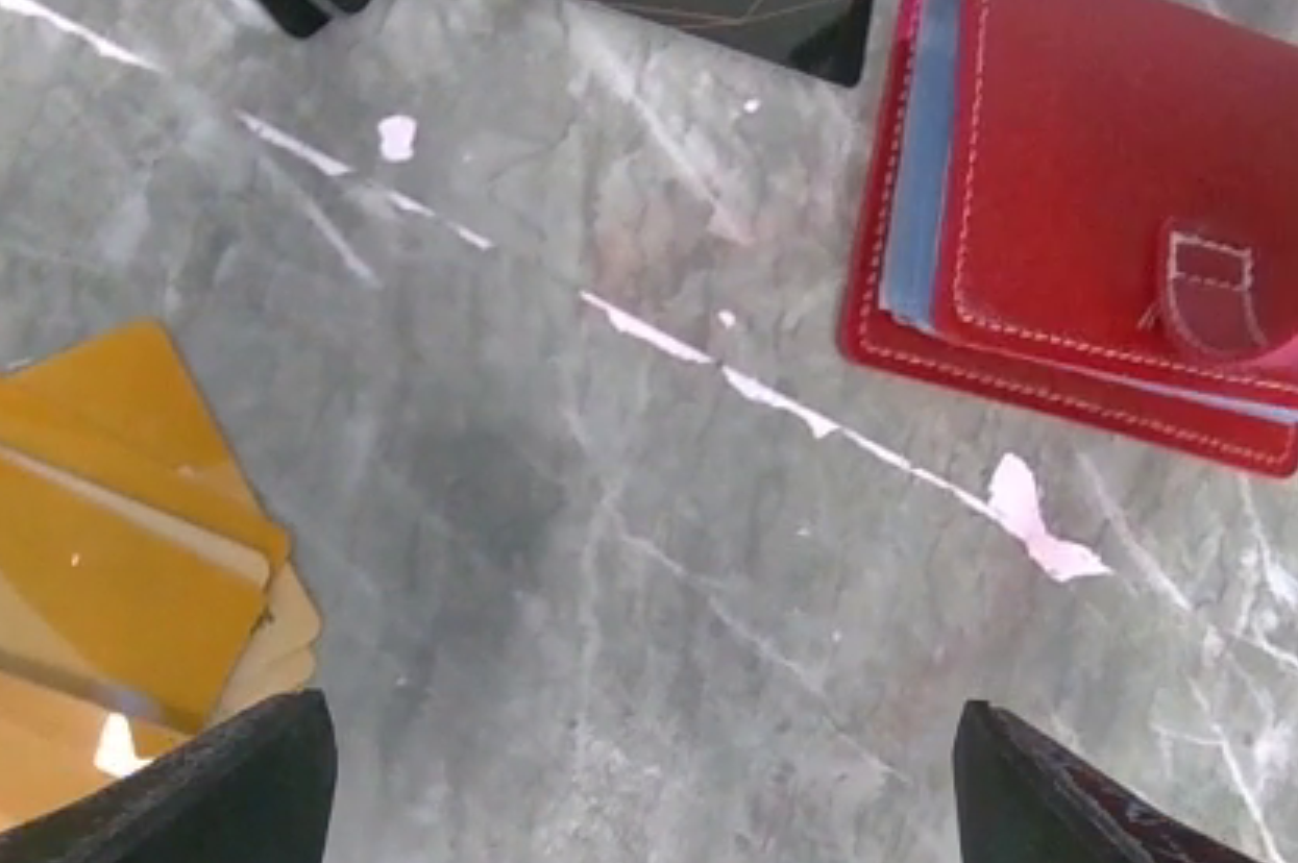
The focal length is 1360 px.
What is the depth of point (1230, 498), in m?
0.272
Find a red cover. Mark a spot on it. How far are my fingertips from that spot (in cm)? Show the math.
Where the fingertips would meet: at (638, 733), depth ≈ 14.9 cm
Red cover: at (1190, 167), depth ≈ 22.9 cm
Ahead = object depth - fingertip depth = 22.9 - 14.9 = 8.0 cm
Right of the fingertips ≈ 9.1 cm
Down from the fingertips ≈ -8.7 cm
Straight-line distance = sqrt(ahead^2 + right^2 + down^2) = sqrt(8.0^2 + 9.1^2 + (-8.7)^2) = 14.9 cm
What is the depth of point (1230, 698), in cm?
27.5
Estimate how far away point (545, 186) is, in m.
0.219
